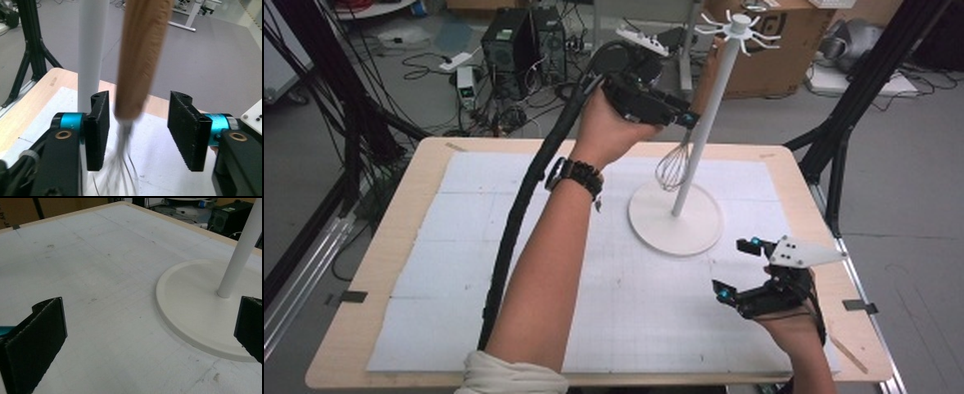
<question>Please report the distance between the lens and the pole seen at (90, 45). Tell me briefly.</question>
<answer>Approximately 12.3 cm.</answer>
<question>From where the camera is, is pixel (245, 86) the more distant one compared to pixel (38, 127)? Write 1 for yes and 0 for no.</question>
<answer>1</answer>
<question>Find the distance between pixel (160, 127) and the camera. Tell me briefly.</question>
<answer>It's 50.2 cm away.</answer>
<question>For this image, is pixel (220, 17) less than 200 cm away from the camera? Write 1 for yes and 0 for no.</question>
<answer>0</answer>
